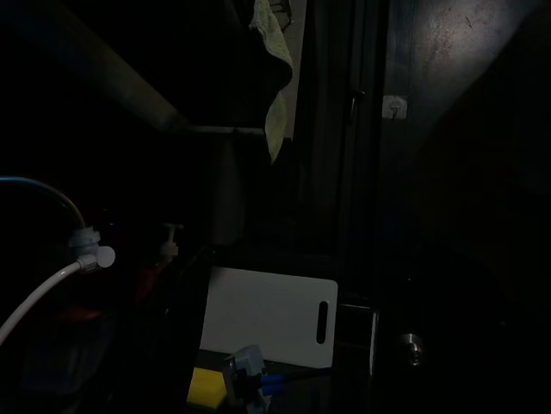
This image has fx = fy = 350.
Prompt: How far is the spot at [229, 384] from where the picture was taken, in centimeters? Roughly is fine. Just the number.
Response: 26

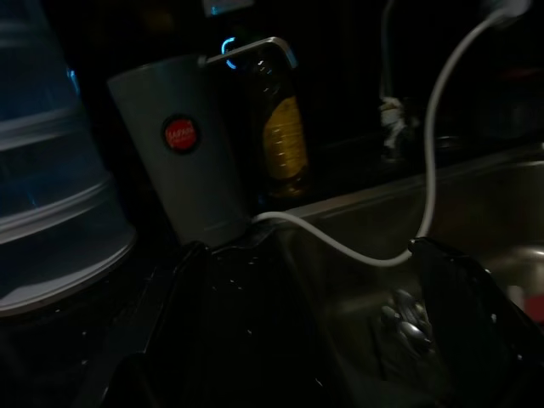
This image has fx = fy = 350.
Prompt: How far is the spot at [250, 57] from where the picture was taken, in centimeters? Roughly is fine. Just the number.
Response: 53

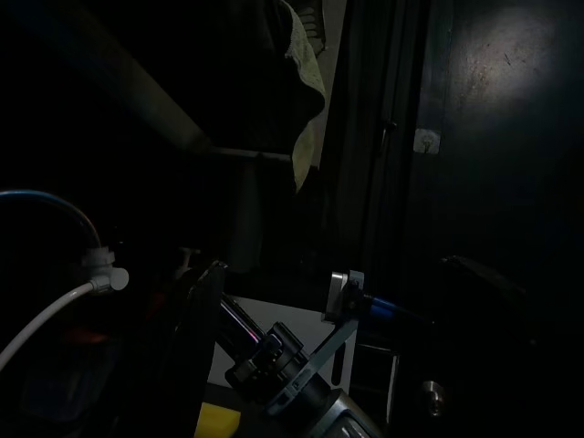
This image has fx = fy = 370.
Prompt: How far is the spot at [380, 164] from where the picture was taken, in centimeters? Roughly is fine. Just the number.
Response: 84

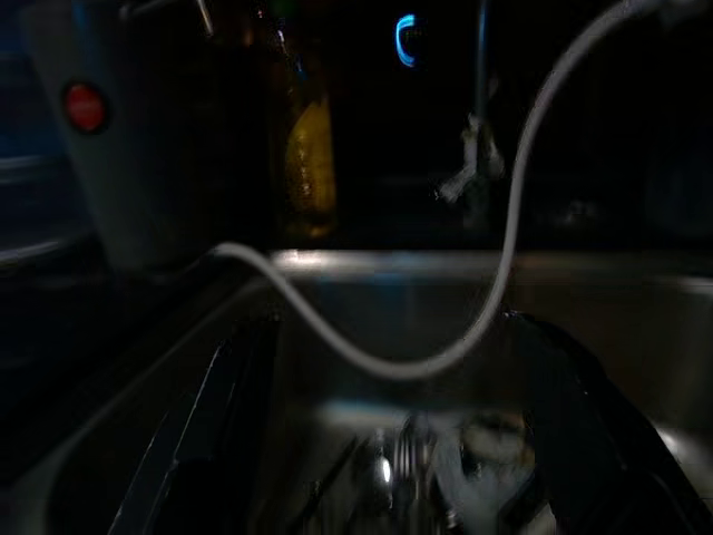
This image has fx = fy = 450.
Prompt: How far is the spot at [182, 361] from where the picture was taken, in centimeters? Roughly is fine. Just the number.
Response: 37

